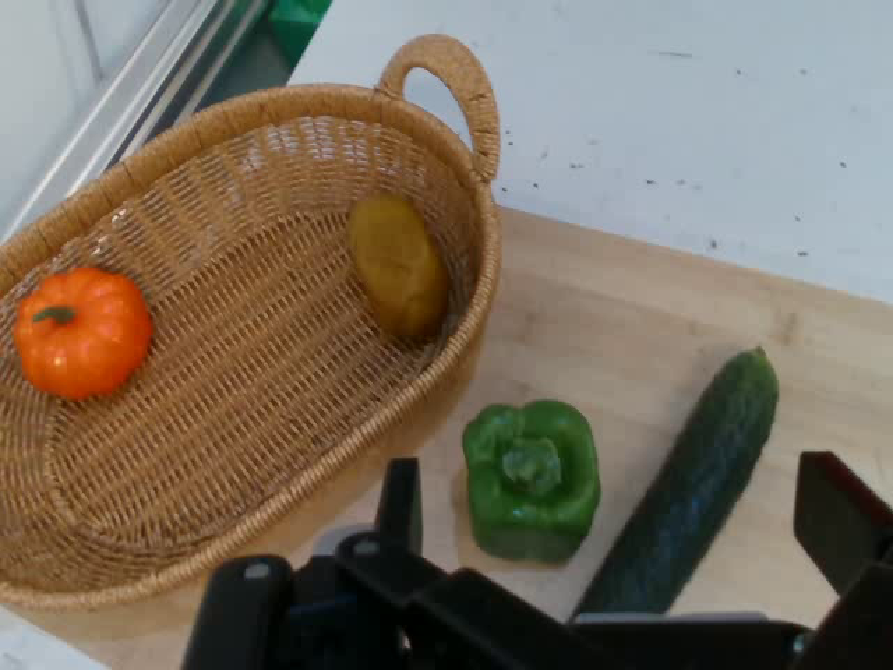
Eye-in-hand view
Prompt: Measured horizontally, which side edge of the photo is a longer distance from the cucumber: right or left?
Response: Left

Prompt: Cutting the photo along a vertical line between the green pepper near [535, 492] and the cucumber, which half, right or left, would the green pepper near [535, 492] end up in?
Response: Left

